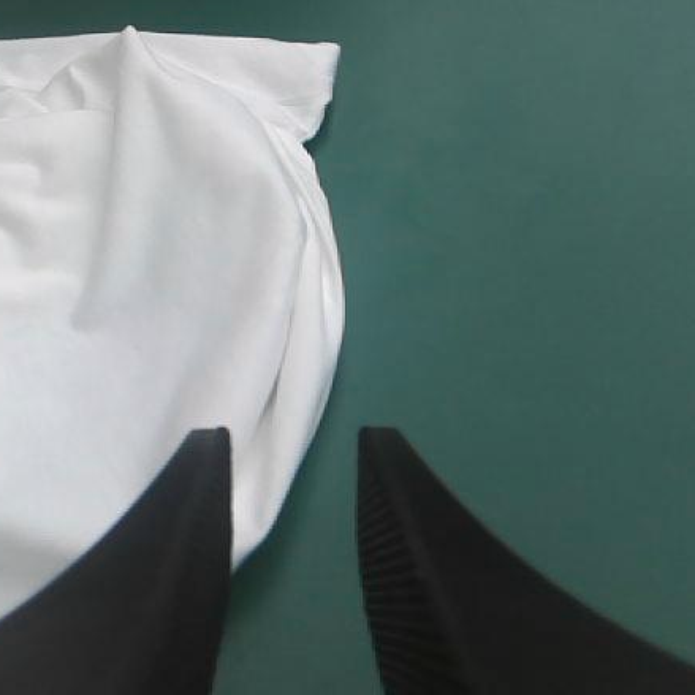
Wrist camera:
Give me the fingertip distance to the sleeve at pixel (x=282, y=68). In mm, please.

Roughly 347 mm.

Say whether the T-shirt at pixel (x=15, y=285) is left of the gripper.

Yes.

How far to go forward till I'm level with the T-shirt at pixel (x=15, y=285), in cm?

Roughly 22.4 cm.

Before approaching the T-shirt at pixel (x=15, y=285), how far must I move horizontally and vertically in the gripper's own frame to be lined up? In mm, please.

120 mm left and 54 mm down.

